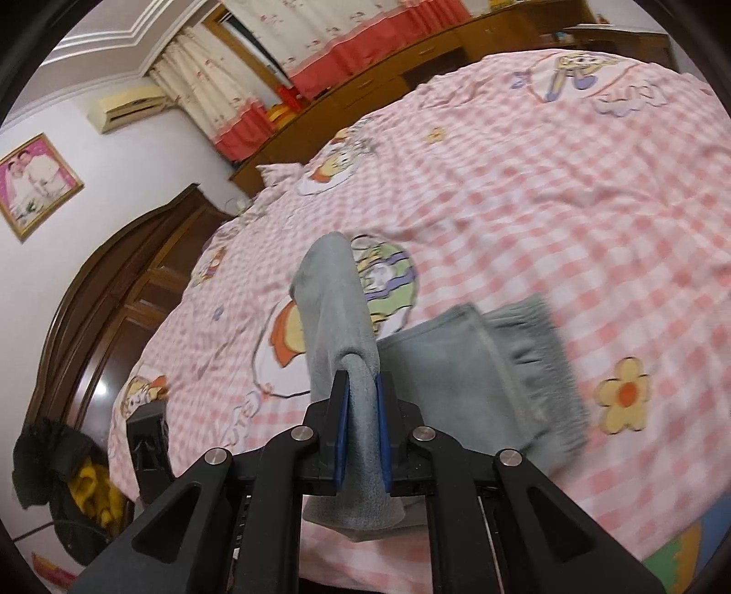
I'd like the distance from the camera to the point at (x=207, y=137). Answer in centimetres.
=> 204.8 cm
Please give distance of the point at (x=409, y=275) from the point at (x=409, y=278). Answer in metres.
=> 0.005 m
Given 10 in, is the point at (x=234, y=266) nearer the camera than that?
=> no
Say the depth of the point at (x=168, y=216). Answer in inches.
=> 55.3 in
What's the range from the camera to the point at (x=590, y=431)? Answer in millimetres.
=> 132 mm
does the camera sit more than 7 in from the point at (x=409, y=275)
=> yes
